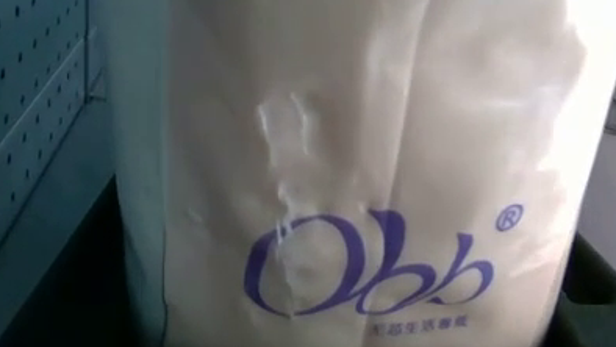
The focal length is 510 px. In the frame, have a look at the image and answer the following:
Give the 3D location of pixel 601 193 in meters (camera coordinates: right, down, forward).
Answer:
(0.091, 0.006, 0.163)

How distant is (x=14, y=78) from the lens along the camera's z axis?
0.871 ft

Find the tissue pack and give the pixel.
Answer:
(372, 161)

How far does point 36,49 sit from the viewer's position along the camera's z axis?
293 millimetres

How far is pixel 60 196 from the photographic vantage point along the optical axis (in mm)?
310

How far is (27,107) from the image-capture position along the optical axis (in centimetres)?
28.8

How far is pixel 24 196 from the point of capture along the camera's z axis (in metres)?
0.296

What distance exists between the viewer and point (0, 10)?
0.238 metres

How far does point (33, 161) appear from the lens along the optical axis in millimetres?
309

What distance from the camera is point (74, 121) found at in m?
0.387

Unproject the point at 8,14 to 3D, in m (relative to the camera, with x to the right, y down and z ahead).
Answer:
(-0.152, -0.080, 0.247)
